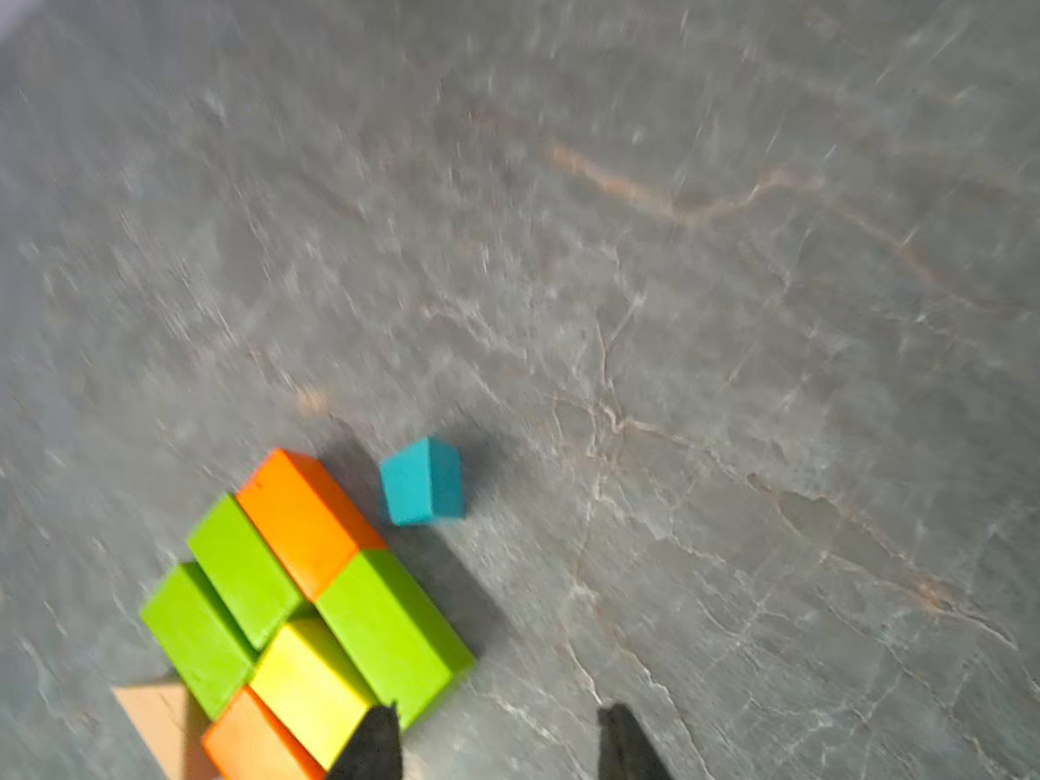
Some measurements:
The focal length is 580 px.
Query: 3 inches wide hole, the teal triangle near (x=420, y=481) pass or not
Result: Yes
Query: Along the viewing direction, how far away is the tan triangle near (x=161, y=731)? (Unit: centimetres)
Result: About 24.8 centimetres
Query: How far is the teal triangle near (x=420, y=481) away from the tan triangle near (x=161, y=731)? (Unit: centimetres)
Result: About 15.0 centimetres
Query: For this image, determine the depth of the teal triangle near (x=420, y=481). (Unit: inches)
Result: About 9.4 inches
